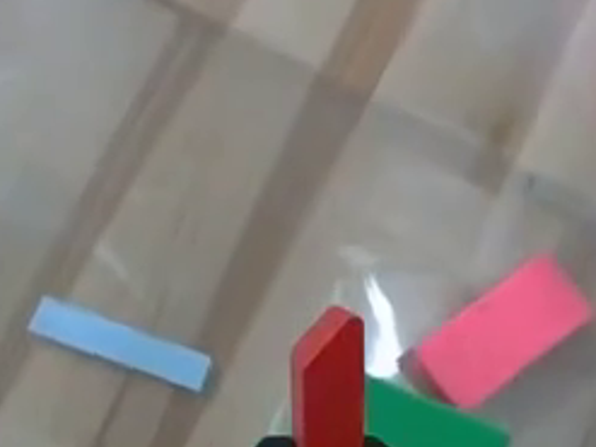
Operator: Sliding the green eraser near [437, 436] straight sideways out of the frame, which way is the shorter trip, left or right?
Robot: Right
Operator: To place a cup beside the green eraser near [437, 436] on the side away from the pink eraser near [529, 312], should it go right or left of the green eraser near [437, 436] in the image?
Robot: Left
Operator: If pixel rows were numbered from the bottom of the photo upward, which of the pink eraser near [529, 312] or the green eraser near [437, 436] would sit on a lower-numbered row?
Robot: The green eraser
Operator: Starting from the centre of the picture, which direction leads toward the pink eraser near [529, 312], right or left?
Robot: Right
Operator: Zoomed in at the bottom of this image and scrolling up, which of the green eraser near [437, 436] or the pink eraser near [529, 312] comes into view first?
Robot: The green eraser
